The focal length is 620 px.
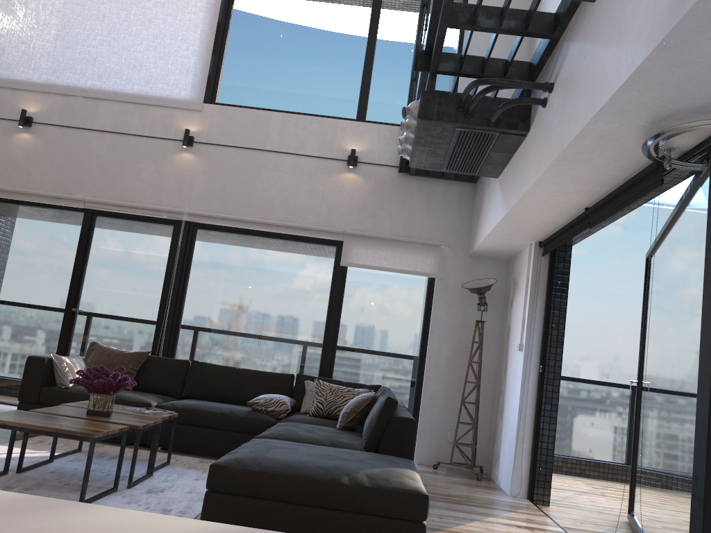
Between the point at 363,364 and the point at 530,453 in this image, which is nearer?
the point at 530,453

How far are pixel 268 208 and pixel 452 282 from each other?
1.99 metres

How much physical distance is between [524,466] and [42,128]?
18.7ft

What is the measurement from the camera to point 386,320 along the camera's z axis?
6113mm

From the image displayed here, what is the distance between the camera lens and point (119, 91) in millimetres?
6427

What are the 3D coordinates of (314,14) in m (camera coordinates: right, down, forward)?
(-0.44, -2.80, 6.58)

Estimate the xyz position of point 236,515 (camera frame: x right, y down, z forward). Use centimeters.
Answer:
(-53, 106, 272)

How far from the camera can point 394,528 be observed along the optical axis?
2.69 m

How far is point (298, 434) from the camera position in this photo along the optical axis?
390 centimetres

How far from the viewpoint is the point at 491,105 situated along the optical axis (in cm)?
397

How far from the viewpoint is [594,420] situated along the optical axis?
6.92 m

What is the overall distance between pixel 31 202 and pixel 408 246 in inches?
153

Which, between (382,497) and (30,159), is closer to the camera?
(382,497)

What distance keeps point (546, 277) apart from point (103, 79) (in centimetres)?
490

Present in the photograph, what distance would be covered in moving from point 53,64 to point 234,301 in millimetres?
3186

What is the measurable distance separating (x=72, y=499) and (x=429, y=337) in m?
3.64

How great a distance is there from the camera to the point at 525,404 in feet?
16.1

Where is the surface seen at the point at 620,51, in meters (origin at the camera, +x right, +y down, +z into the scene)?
(1.04, -0.88, 2.42)

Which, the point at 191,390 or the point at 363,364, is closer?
the point at 191,390

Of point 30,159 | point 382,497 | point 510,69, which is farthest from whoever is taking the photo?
point 30,159

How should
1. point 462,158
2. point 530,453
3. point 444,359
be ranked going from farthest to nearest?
point 444,359
point 530,453
point 462,158

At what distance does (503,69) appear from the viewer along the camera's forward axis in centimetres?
398

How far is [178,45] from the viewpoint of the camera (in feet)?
21.3
